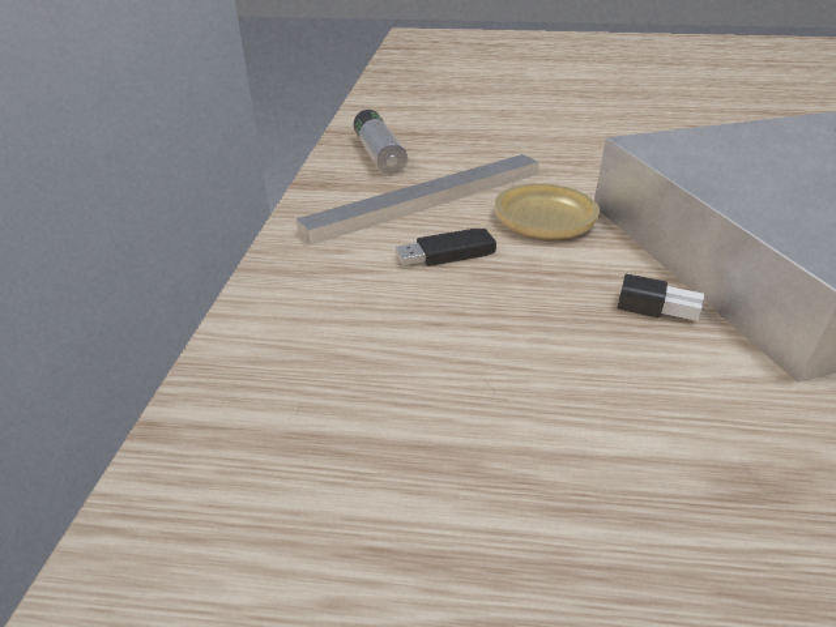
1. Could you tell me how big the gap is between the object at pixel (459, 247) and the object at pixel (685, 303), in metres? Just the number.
0.064
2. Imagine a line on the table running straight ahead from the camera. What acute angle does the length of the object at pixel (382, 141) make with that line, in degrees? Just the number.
16
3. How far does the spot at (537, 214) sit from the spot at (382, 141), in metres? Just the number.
0.111
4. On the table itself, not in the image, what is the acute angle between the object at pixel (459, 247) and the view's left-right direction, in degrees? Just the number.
18
